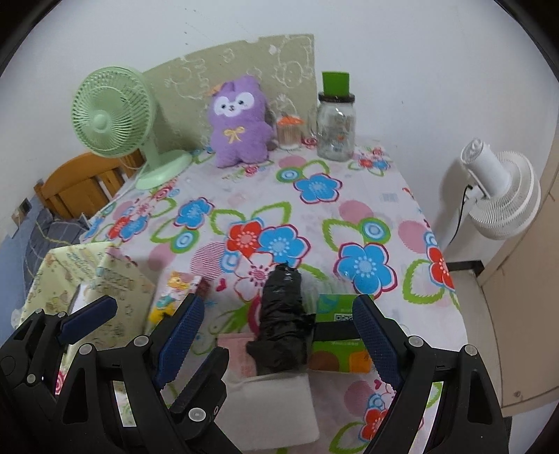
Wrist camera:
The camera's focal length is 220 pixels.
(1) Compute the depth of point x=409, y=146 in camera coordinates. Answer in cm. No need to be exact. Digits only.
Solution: 51
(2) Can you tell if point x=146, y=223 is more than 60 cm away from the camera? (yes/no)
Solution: no
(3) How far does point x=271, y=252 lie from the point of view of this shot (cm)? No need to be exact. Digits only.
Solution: 28
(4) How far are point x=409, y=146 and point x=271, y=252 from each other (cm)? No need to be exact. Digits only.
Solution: 54
